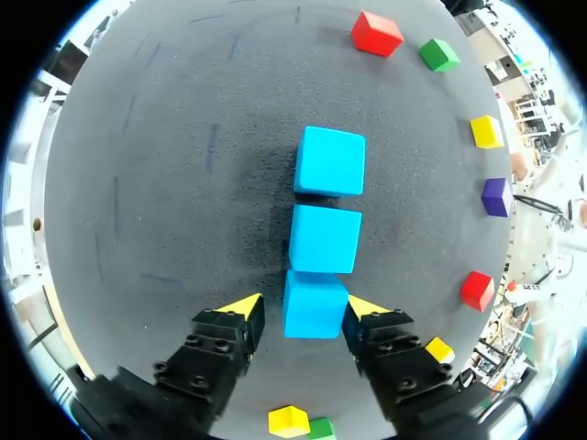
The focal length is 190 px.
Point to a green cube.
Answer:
[439,54]

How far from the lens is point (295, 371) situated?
125 millimetres

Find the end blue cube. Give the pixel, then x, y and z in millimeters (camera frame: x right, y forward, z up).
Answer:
[314, 305], at (6, 89, -40)

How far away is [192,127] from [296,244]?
0.10 m

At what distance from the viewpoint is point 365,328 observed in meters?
0.07

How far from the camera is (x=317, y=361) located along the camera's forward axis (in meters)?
0.13

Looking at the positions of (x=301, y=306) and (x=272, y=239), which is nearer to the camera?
(x=301, y=306)

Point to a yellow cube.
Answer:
[486, 131]

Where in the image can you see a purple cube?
(495, 196)

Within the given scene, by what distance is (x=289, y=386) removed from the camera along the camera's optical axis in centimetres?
12.6

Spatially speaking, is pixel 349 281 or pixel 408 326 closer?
pixel 408 326

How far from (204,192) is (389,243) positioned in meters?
0.12

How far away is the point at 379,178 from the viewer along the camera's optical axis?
0.12m

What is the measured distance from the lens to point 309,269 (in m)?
0.09

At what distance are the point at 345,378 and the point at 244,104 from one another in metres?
0.23

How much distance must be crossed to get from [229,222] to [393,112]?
0.14 m

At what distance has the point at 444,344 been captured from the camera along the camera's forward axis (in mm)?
132

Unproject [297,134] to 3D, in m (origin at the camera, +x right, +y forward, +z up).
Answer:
(-0.003, 0.109, 0.055)

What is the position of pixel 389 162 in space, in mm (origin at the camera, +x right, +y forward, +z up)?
(60, 119, 42)

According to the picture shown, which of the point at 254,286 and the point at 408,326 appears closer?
the point at 408,326

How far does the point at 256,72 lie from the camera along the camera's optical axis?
0.329 feet
